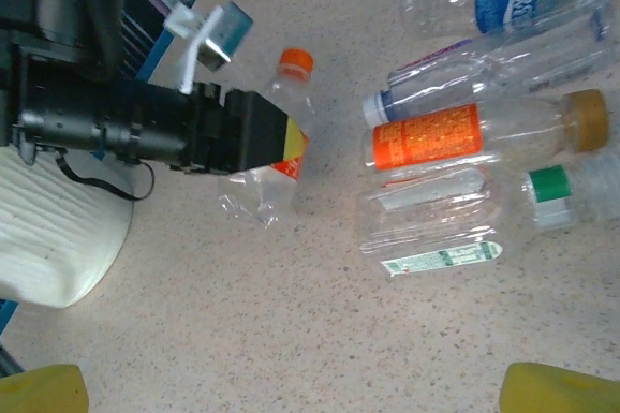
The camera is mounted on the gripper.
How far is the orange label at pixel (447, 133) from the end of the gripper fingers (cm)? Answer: 25.2 cm
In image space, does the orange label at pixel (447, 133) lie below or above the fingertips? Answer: above
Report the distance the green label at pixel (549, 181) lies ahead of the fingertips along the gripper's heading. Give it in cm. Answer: 17.4 cm
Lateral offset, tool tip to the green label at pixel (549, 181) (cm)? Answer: right: 15.9 cm
